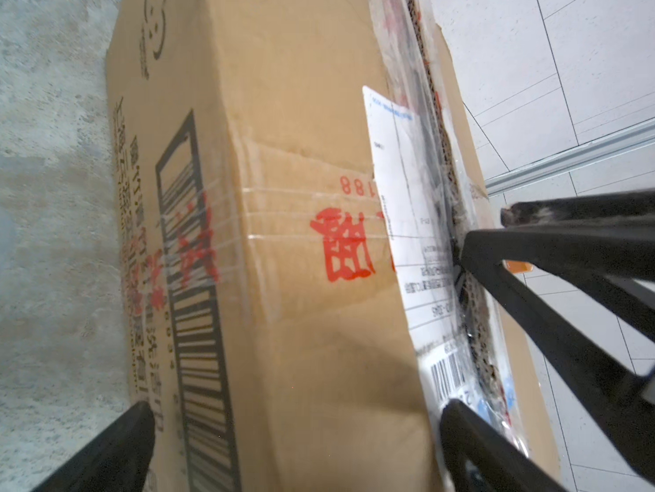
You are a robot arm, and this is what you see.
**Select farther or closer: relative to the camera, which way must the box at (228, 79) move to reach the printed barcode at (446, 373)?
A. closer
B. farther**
B

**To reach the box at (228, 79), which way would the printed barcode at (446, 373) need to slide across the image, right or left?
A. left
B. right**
A

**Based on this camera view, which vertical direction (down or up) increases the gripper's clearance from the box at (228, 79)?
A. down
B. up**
A

